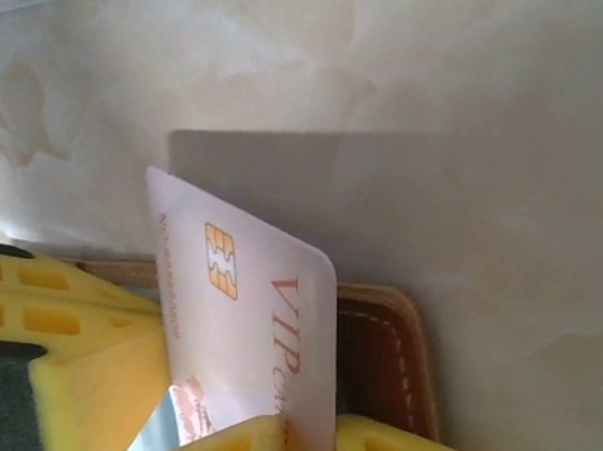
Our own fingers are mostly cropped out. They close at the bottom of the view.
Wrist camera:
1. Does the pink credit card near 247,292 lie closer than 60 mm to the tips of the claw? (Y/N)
Y
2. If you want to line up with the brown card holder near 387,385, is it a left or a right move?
right
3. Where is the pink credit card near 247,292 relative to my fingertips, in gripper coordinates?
left by 10 mm, up by 23 mm and forward by 8 mm
